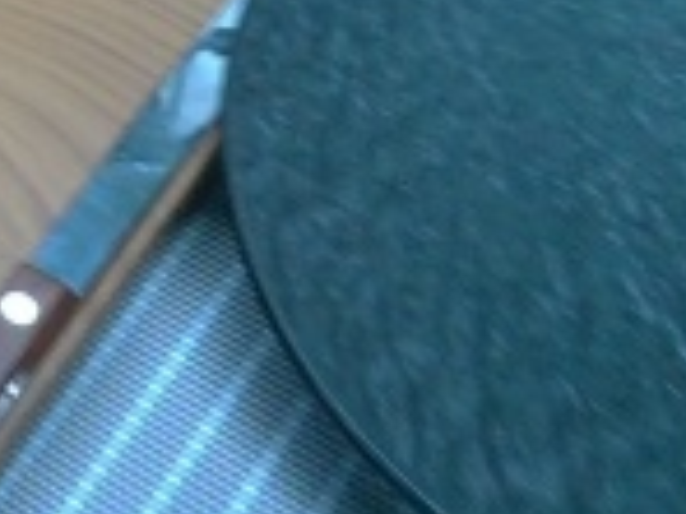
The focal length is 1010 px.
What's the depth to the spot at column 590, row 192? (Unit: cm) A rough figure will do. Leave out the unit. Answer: 21
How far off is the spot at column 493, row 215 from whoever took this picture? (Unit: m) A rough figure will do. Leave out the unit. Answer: 0.20
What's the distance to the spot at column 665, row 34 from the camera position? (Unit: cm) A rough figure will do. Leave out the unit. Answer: 23
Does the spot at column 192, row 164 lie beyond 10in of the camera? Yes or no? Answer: no
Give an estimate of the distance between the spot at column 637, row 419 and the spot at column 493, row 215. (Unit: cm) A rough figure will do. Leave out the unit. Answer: 4
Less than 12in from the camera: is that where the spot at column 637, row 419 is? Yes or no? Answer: yes
